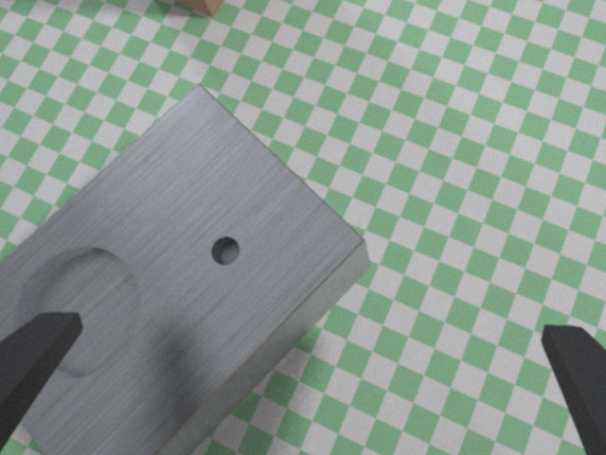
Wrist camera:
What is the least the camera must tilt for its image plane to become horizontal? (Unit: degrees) 15
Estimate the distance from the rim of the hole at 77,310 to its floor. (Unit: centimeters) 0.7
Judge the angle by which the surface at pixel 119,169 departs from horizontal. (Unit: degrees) 0
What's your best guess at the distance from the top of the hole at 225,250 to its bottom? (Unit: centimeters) 0.9
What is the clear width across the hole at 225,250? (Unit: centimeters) 0.8
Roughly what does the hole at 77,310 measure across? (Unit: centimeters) 3.4
